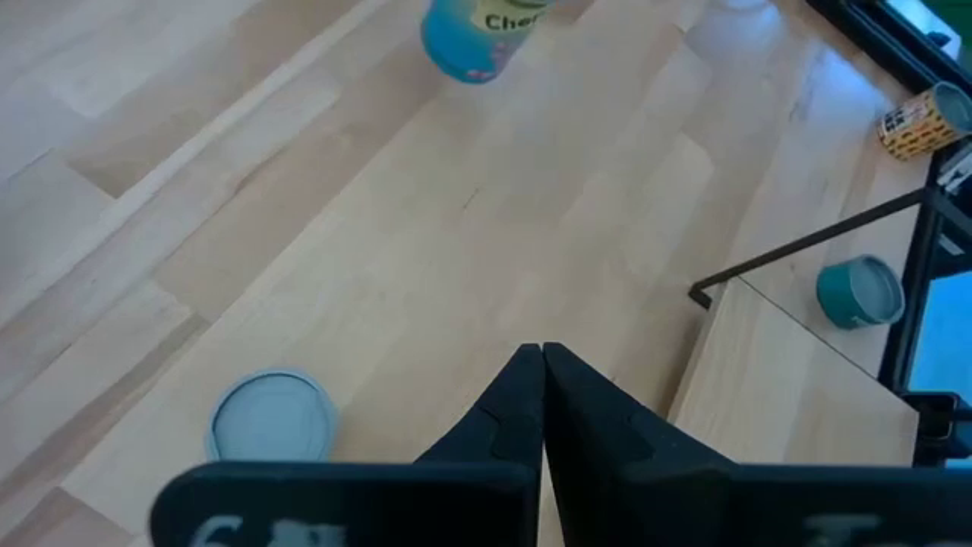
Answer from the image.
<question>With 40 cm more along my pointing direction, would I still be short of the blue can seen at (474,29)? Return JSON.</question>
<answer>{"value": false}</answer>
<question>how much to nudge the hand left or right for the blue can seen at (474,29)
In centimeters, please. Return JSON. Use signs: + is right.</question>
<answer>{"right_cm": -2.1}</answer>
